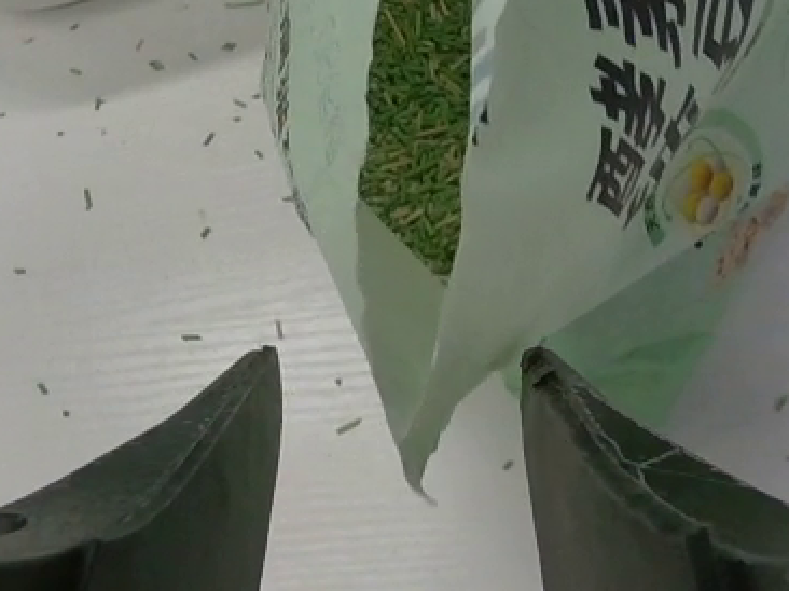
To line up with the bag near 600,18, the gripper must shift right.
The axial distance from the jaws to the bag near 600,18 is 33mm.
